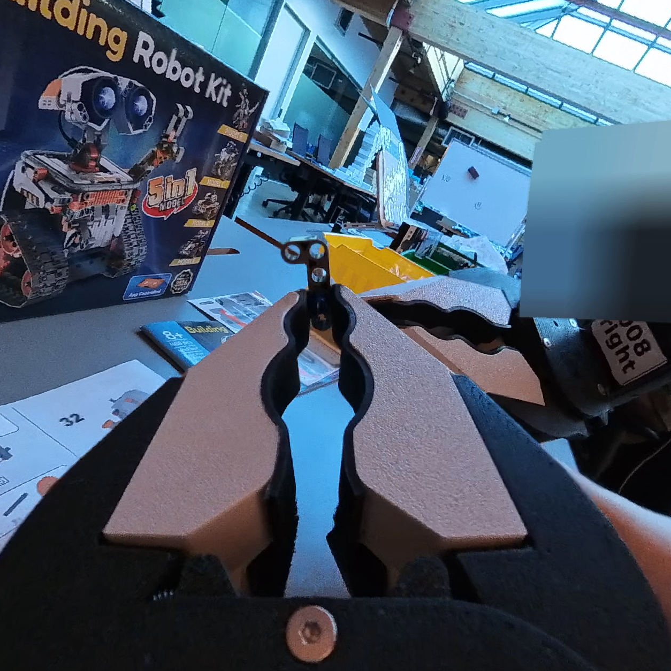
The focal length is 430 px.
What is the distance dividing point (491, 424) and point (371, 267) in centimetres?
52.3

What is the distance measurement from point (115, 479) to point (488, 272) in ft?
0.687

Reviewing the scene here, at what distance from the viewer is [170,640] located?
0.162 feet

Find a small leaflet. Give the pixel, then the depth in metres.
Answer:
(199,331), 0.412 metres

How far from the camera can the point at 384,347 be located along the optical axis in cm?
10.5

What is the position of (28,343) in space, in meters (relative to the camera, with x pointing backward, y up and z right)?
(-0.292, -0.005, -0.212)

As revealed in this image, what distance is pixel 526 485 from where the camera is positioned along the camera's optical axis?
73 mm

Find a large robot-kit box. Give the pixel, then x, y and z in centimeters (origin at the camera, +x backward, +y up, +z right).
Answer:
(44,164), at (-25.8, 10.5, -17.8)

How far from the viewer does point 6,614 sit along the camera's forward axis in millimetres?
55

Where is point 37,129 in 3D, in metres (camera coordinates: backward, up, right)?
(-0.244, 0.120, -0.172)

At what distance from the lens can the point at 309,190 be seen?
463.5cm

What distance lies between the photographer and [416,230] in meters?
1.365

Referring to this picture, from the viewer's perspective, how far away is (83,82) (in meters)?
0.251

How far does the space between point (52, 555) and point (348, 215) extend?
16.625 feet

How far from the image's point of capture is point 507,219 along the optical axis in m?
3.760

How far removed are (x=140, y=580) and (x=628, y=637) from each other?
63 mm
